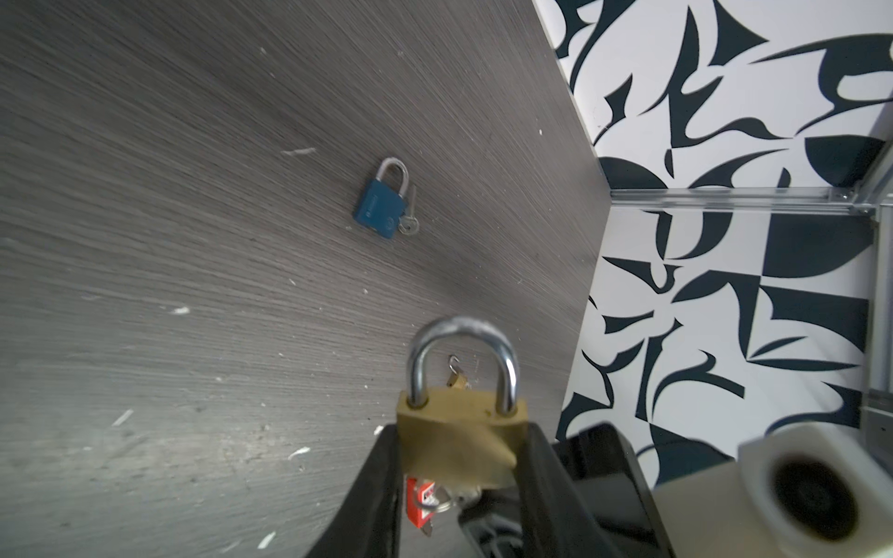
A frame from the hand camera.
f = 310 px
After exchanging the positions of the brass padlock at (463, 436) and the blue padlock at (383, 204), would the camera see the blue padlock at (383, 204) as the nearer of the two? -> Yes.
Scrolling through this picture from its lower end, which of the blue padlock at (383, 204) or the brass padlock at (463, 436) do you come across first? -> The brass padlock.
